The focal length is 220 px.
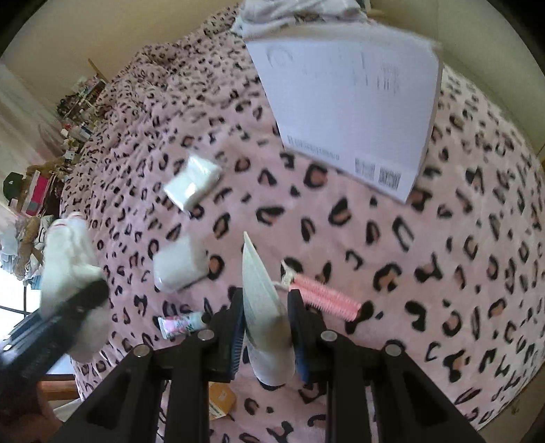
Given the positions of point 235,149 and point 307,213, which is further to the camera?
point 235,149

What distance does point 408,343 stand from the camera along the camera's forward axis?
0.604ft

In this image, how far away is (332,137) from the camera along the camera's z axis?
9.06 inches

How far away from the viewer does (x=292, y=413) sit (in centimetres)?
19.5

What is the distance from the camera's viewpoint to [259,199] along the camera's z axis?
304 millimetres

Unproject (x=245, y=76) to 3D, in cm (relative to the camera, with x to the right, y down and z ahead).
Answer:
(-6.5, -37.9, 46.4)

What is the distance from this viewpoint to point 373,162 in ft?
0.71

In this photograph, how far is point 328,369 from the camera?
61mm

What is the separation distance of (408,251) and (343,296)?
0.10 meters

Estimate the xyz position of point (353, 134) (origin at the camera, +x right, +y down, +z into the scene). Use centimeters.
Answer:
(8.6, -9.3, 20.2)

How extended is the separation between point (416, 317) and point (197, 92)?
66.9 cm

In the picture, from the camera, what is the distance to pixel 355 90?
0.15m

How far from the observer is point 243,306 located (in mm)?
104

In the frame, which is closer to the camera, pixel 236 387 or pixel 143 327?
pixel 236 387

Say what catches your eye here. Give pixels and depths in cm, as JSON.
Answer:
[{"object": "white cream tube", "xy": [261, 303], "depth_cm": 10.1}, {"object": "small tube", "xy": [181, 325], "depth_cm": 26.5}, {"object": "pink hair roller clip", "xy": [323, 296], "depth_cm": 21.7}]

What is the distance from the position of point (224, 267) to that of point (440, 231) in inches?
11.47

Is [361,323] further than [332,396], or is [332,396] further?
[361,323]

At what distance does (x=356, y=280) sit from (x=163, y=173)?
0.40 metres
